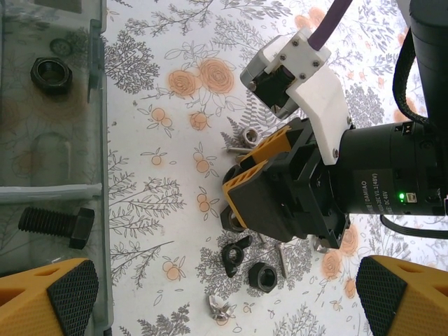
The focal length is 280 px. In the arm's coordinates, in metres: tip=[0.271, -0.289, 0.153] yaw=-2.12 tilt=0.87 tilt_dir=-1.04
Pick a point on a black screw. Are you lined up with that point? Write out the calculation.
Black screw: pixel (56, 225)
Going straight down, the gripper lands at: (140, 261)
Offset right in the picture ≈ -0.059 m
Offset up in the picture ≈ 0.024 m
Picture right, in the arm's axes = (cos(yaw), sin(yaw)) = (cos(-2.12), sin(-2.12)) = (-0.522, -0.853)
Picture up, in the arm's axes = (-sin(yaw), cos(yaw)) = (0.853, -0.522)
Move = offset right · picture right + offset up · picture up = -0.059 · (-0.522, -0.853) + 0.024 · (0.853, -0.522) = (0.051, 0.038) m
Goal = tip + move = (0.271, -0.289) + (0.051, 0.038) = (0.322, -0.251) m
Length of the move = √(0.051² + 0.038²) = 0.064 m
Lined up (within 0.02 m)? 0.064 ≥ 0.02, so no
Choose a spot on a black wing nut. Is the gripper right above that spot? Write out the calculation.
Black wing nut: pixel (236, 255)
Going straight down, the gripper lands at: (140, 261)
Offset right in the picture ≈ 0.086 m
Offset up in the picture ≈ 0.003 m
Picture right, in the arm's axes = (cos(yaw), sin(yaw)) = (cos(-2.12), sin(-2.12)) = (-0.522, -0.853)
Picture up, in the arm's axes = (-sin(yaw), cos(yaw)) = (0.853, -0.522)
Move = offset right · picture right + offset up · picture up = 0.086 · (-0.522, -0.853) + 0.003 · (0.853, -0.522) = (-0.042, -0.075) m
Goal = tip + move = (0.271, -0.289) + (-0.042, -0.075) = (0.229, -0.364) m
Length of the move = √((-0.042)² + (-0.075)²) = 0.086 m
Lined up (within 0.02 m)? 0.086 ≥ 0.02, so no
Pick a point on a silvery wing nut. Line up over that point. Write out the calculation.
Silvery wing nut: pixel (219, 308)
Going straight down, the gripper lands at: (140, 261)
Offset right in the picture ≈ 0.068 m
Offset up in the picture ≈ -0.039 m
Picture right, in the arm's axes = (cos(yaw), sin(yaw)) = (cos(-2.12), sin(-2.12)) = (-0.522, -0.853)
Picture up, in the arm's axes = (-sin(yaw), cos(yaw)) = (0.853, -0.522)
Move = offset right · picture right + offset up · picture up = 0.068 · (-0.522, -0.853) + (-0.039) · (0.853, -0.522) = (-0.069, -0.038) m
Goal = tip + move = (0.271, -0.289) + (-0.069, -0.038) = (0.202, -0.327) m
Length of the move = √((-0.069)² + (-0.038)²) = 0.079 m
Already lined up (within 0.02 m)? 0.079 ≥ 0.02, so no
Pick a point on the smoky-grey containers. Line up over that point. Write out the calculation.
Smoky-grey containers: pixel (48, 127)
Going straight down, the gripper lands at: (140, 261)
Offset right in the picture ≈ -0.075 m
Offset up in the picture ≈ 0.096 m
Picture right, in the arm's axes = (cos(yaw), sin(yaw)) = (cos(-2.12), sin(-2.12)) = (-0.522, -0.853)
Picture up, in the arm's axes = (-sin(yaw), cos(yaw)) = (0.853, -0.522)
Move = offset right · picture right + offset up · picture up = -0.075 · (-0.522, -0.853) + 0.096 · (0.853, -0.522) = (0.121, 0.014) m
Goal = tip + move = (0.271, -0.289) + (0.121, 0.014) = (0.392, -0.275) m
Length of the move = √(0.121² + 0.014²) = 0.122 m
Already lined up (within 0.02 m)? 0.122 ≥ 0.02, so no
